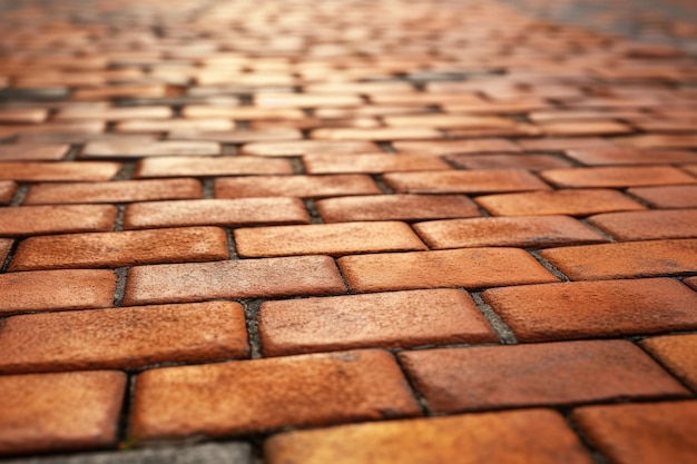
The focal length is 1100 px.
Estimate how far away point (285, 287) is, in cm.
95.8
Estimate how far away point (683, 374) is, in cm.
84.2
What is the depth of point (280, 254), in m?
1.030
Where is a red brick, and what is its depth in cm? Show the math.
Pixel: (268, 395)
Edges: (133, 408), (404, 382)
Size in the image = √((404 − 133)² + (408 − 382)²) = 272 px
Physical size ≈ 20.0 cm
Depth = focal length × physical size / size in the image = 1100 × 20.0 / 272 = 80.9 cm
